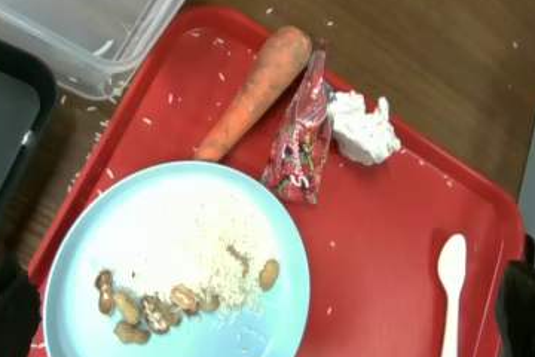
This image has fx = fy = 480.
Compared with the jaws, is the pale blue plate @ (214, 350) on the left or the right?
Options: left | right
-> left
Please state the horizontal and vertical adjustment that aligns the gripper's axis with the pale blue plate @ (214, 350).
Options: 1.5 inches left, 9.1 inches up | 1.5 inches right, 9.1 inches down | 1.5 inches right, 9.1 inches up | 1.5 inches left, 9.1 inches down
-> 1.5 inches left, 9.1 inches down
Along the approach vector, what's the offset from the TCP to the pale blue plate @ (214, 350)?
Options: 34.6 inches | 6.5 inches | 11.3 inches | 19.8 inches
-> 6.5 inches
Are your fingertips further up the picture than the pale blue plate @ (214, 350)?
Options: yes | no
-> yes
